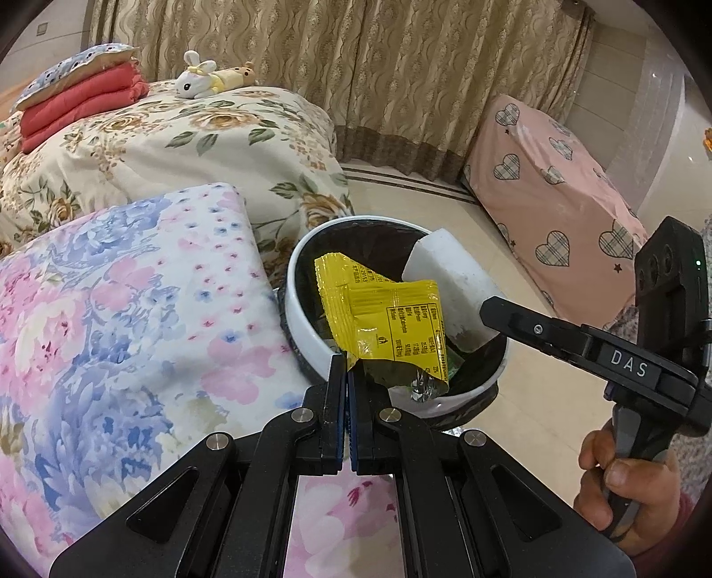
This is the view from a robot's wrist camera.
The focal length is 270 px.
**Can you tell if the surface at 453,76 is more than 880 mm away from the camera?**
Yes.

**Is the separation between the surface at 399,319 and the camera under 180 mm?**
Yes.

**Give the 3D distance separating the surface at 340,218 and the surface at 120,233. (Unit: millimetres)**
Measured point to point, the surface at 340,218 and the surface at 120,233 are 261 mm apart.

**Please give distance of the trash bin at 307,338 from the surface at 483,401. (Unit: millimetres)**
The distance from the trash bin at 307,338 to the surface at 483,401 is 147 mm.

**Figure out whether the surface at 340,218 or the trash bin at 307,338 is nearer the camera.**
Of the surface at 340,218 and the trash bin at 307,338, the one nearer the lens is the trash bin at 307,338.

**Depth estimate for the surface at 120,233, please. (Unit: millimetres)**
Seen from the camera, the surface at 120,233 lies at a depth of 240 mm.

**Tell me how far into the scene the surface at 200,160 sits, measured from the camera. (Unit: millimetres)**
The surface at 200,160 lies at roughly 517 mm from the camera.

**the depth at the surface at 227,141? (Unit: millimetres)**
The scene depth at the surface at 227,141 is 508 mm.

